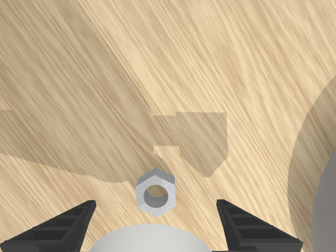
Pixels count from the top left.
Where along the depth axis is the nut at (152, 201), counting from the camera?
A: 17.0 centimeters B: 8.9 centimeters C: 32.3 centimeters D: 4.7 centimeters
A
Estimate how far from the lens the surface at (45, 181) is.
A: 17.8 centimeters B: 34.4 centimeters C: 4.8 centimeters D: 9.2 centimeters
A
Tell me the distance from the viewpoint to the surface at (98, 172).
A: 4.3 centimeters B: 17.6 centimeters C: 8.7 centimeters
B
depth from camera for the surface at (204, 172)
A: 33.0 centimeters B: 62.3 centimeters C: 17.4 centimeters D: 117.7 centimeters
C
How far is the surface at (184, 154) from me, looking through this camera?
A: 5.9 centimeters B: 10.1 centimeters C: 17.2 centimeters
C
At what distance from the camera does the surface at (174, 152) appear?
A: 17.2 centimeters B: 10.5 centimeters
A
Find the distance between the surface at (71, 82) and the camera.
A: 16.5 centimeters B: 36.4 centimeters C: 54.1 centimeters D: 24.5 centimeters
A
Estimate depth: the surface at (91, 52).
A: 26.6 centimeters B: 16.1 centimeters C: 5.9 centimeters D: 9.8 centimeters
B
